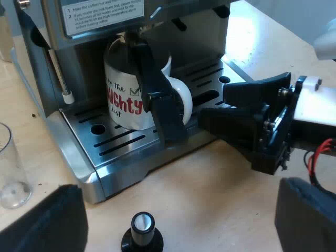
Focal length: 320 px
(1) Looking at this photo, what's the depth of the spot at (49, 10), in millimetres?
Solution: 228
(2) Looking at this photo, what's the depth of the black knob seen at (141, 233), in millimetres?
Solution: 325
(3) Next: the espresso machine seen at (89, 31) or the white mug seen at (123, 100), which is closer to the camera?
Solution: espresso machine
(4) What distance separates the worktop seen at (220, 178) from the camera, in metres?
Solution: 0.456
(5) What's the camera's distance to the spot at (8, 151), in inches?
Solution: 13.1
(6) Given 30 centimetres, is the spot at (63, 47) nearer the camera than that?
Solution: yes
